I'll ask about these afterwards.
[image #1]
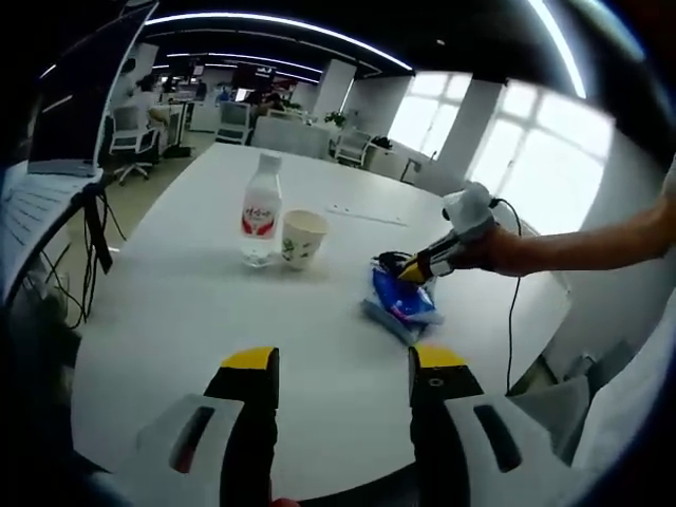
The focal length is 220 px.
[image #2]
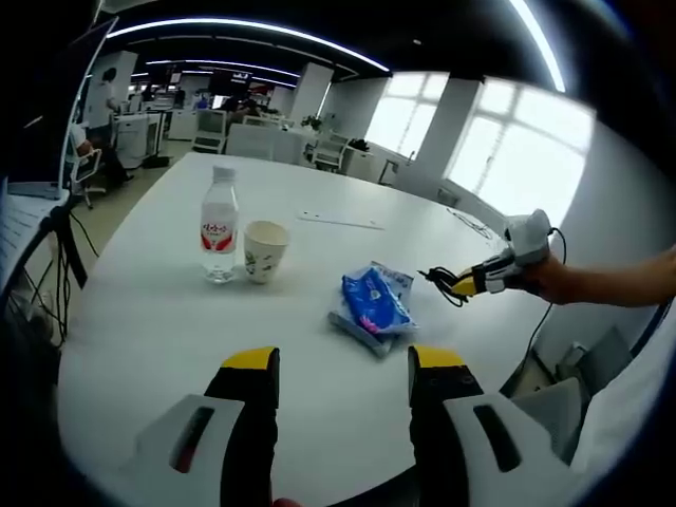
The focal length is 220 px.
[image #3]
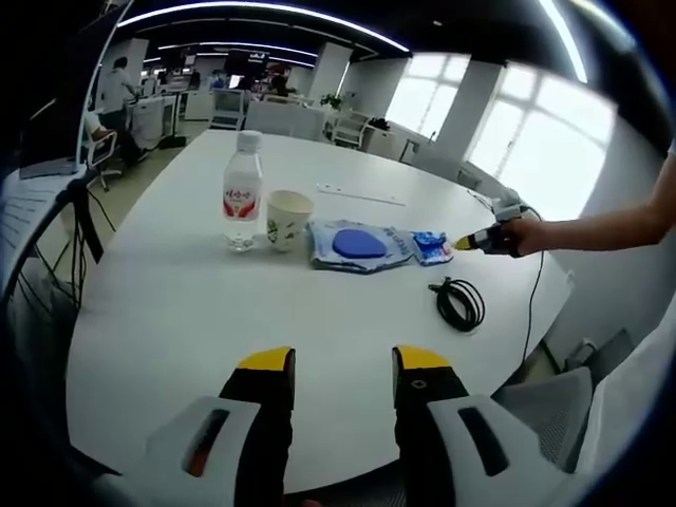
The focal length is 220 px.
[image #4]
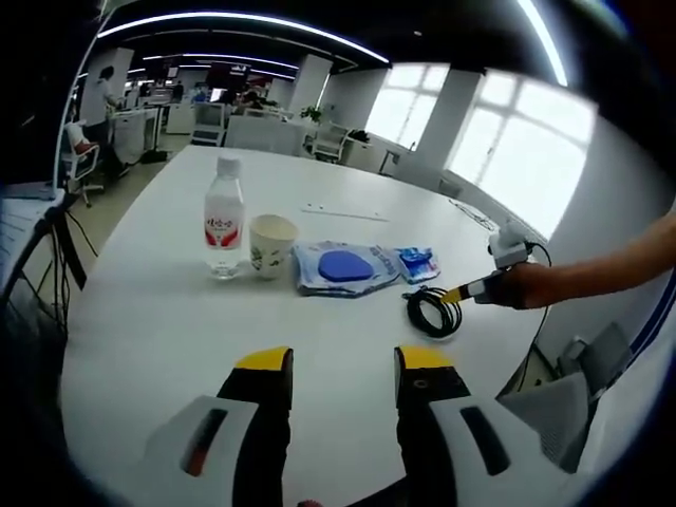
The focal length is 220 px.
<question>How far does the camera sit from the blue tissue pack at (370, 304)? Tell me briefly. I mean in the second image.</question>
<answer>In camera coordinates, the blue tissue pack at (370, 304) has a depth of 34.8 cm.</answer>
